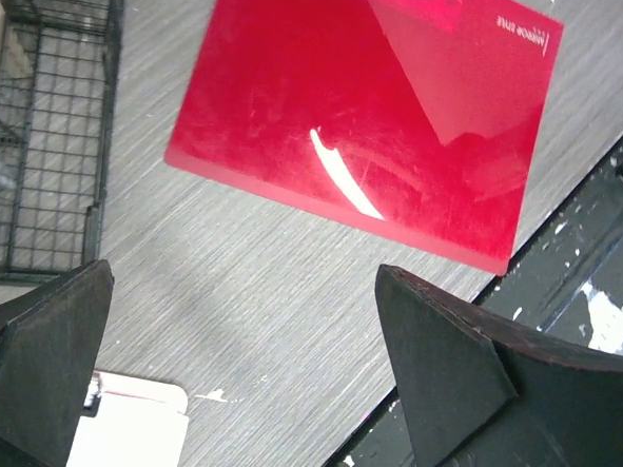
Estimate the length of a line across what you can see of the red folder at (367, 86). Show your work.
Physical size ≈ 31.4 cm
Endpoints: (206, 32), (534, 142)
Apparent size = √((534 - 206)² + (142 - 32)²) = 346 px
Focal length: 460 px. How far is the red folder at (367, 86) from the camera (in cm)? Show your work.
Distance = focal length · physical size / apparent size = 460 · 31.4 / 346 = 41.7 cm
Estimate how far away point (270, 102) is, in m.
0.37
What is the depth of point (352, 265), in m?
0.37
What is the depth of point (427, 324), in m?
0.11
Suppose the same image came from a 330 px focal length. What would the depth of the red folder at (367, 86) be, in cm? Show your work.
Distance = focal length · physical size / apparent size = 330 · 31.4 / 346 = 29.9 cm
